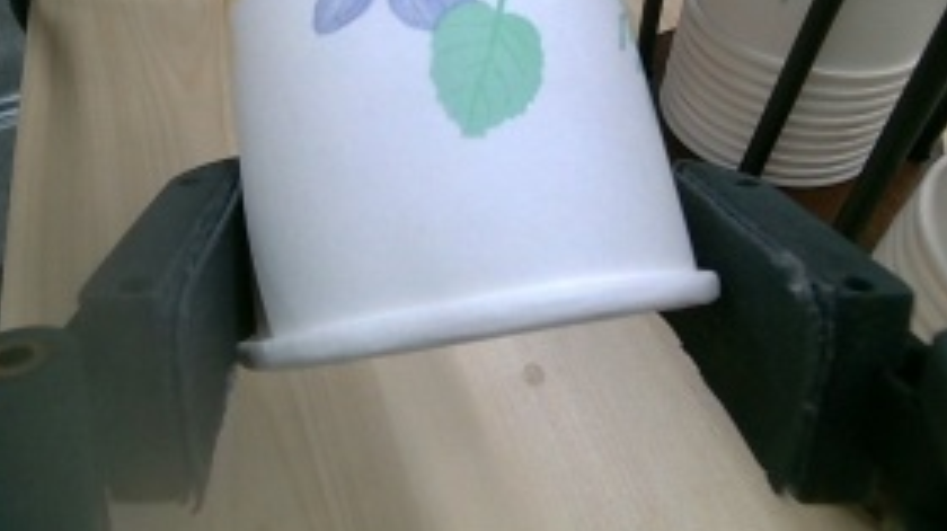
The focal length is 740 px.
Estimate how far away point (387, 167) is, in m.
0.06
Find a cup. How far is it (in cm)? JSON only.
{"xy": [444, 65], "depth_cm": 6.4}
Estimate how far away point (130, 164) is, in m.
0.27
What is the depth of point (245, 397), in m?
0.21
